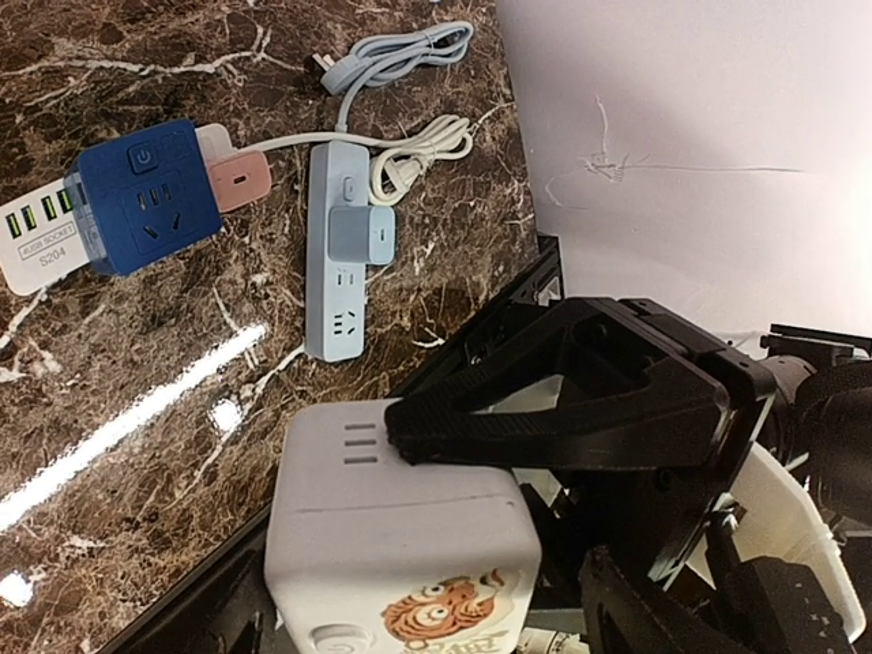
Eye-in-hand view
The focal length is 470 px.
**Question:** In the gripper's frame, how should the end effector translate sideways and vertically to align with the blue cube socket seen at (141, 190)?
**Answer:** 127 millimetres left / 72 millimetres up

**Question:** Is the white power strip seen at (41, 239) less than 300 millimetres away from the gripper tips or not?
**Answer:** yes

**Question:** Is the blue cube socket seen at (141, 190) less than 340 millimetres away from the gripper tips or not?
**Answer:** yes

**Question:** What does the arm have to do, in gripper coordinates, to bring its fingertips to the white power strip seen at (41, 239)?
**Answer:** 200 millimetres left / 55 millimetres up / 121 millimetres forward

